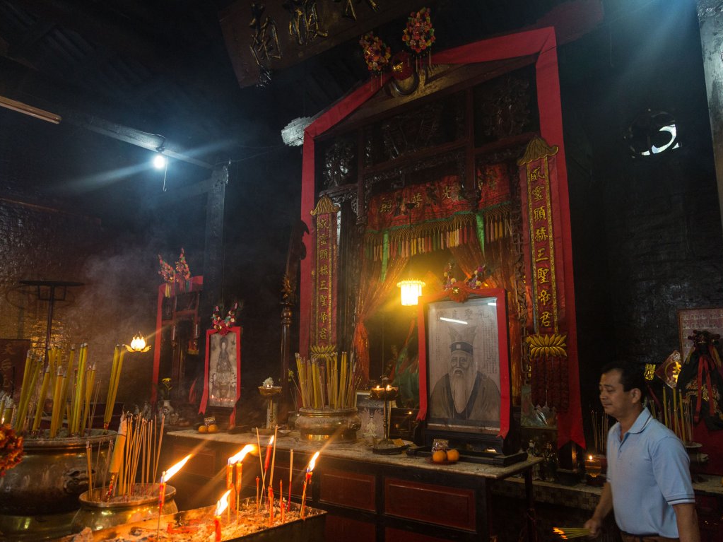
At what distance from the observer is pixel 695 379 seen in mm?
4438

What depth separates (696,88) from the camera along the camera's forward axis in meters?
5.21

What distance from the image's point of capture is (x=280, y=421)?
5.32 metres

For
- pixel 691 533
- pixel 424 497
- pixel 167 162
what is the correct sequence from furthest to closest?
pixel 167 162
pixel 424 497
pixel 691 533

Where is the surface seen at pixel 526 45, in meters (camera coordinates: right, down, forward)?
(1.69, -2.30, 4.95)

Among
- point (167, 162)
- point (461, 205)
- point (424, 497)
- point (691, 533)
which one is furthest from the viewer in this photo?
point (167, 162)

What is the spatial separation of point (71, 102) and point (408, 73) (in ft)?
15.3

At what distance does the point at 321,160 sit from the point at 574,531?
18.3 ft

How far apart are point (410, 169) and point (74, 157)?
6.40 m

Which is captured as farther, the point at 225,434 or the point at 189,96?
the point at 189,96

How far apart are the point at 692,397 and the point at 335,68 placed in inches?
226

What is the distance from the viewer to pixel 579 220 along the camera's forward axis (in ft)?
15.6

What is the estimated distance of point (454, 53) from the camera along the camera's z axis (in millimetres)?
5440

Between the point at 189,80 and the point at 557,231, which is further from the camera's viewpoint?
the point at 189,80

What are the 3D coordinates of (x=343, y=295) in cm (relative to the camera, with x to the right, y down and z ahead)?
(-22, 30, 618)

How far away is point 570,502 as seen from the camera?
3.89 m

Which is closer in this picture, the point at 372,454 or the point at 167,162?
the point at 372,454

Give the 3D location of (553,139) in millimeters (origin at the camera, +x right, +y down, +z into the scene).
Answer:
(1860, -1271, 4680)

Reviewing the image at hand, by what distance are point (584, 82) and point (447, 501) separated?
190 inches

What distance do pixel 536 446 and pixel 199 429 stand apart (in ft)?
10.7

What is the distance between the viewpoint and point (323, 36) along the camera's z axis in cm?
484

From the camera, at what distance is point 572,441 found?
4146 millimetres

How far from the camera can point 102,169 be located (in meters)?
9.08
